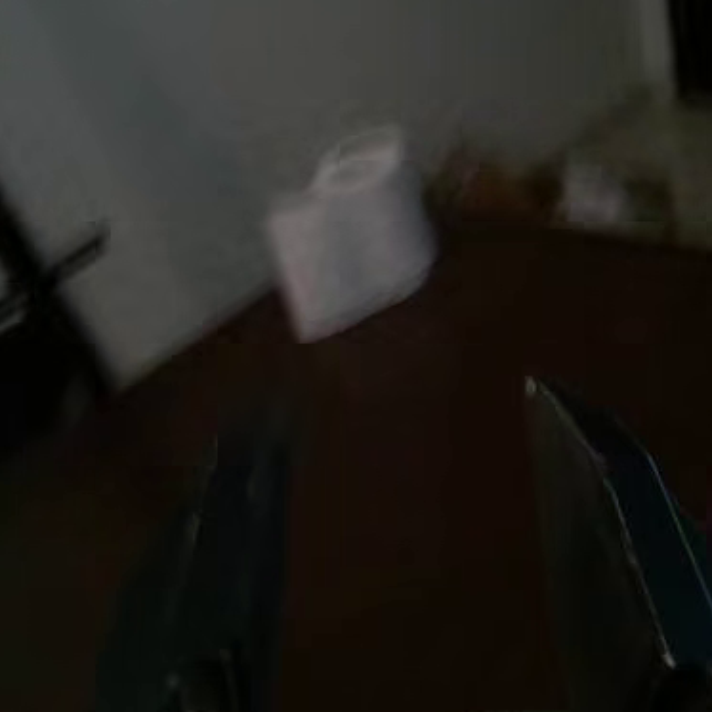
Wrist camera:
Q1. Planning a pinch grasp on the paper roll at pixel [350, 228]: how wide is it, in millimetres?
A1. approximately 118 millimetres

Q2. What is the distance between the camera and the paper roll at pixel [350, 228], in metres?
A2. approximately 0.543 metres

